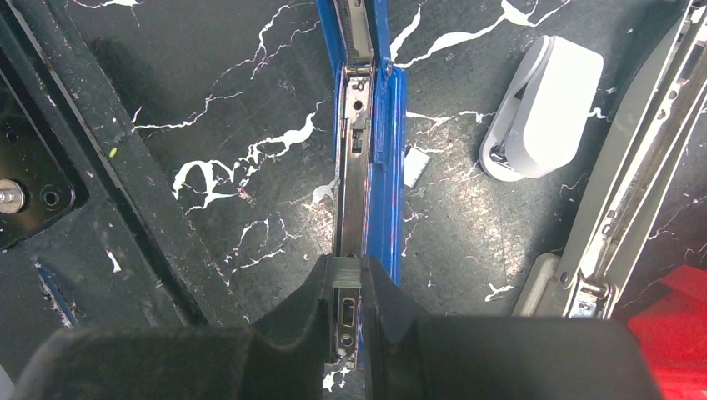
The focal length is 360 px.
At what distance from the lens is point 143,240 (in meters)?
0.218

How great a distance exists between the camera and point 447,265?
0.194 meters

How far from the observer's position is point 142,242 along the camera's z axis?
216 mm

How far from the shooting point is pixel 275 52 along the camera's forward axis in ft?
0.619

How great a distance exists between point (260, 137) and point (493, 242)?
5.34 inches

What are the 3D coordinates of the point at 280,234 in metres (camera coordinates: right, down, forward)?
(-0.041, 0.017, 0.200)

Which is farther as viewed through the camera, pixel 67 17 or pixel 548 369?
pixel 67 17

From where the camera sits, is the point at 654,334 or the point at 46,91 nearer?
the point at 654,334

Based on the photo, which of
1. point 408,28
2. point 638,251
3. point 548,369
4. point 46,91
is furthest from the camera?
point 46,91

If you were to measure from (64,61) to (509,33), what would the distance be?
0.841 feet

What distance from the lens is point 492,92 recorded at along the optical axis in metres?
0.182

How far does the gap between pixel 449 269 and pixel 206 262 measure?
14.6 cm

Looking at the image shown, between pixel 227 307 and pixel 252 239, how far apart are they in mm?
56

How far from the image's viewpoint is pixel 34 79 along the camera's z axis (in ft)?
0.683

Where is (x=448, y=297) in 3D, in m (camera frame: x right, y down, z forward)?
(0.051, 0.051, 0.195)

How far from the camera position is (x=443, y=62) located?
0.182 meters

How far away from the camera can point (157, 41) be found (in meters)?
0.193
